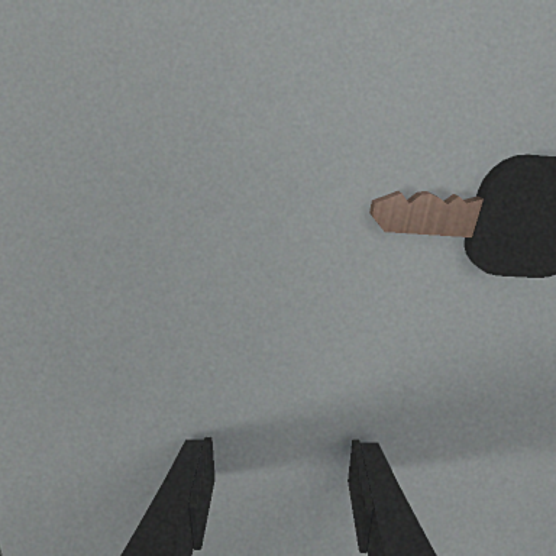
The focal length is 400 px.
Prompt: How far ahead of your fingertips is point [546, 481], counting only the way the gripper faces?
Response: In the gripper's forward direction, the gap from the tips to point [546, 481] measures 0.006 m.

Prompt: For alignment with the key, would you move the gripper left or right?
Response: In the photo, the key is found to the right of the gripper.

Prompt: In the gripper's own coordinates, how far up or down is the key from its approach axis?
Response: The up/down move of the end effector in its own frame that lines it up with the key is 0.067 m up.

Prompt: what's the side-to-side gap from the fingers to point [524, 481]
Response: In the left-right direction, point [524, 481] is displaced from the claw by 0.071 m to the right.

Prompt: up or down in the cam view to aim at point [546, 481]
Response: In the wrist camera image, pointing straight at point [546, 481] requires the gripper to move down.

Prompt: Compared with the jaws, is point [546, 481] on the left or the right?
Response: For alignment with point [546, 481], the direction of travel is right.

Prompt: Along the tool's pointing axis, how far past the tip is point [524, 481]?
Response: Only counting the approach direction, point [524, 481] is forward of the fingertip plane by 0.006 m.

